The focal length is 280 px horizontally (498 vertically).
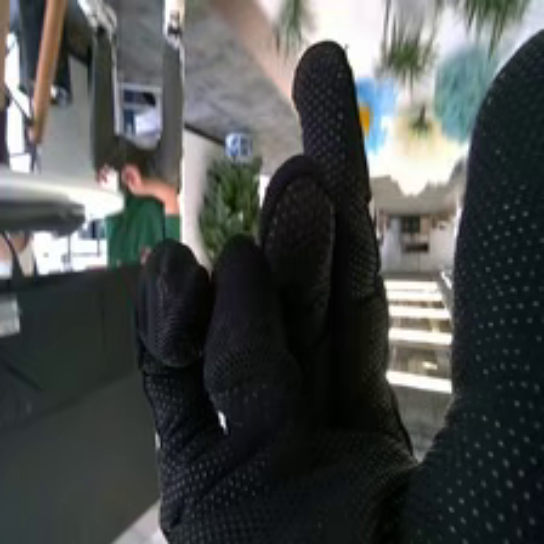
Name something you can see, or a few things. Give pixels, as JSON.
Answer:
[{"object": "teal flower", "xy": [462, 93]}]

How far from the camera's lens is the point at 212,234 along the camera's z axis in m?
3.363
